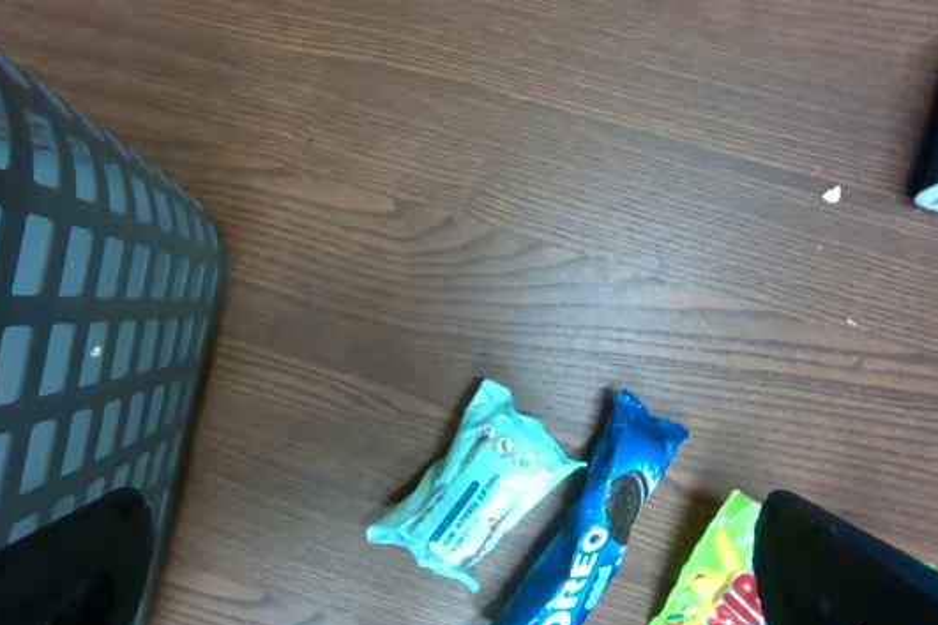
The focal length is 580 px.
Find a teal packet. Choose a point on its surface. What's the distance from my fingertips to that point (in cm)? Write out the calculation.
Where the fingertips would meet: pixel (441, 522), depth ≈ 9.5 cm
Teal packet: pixel (504, 465), depth ≈ 35.7 cm
Ahead = object depth - fingertip depth = 35.7 - 9.5 = 26.2 cm
Right of the fingertips ≈ 3.7 cm
Down from the fingertips ≈ 5.7 cm
Straight-line distance = √(ahead² + right² + down²) = √(26.2² + 3.7² + 5.7²) = 27.1 cm
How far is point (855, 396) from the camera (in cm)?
38.1
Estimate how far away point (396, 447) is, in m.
0.393
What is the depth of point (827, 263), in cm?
38.1
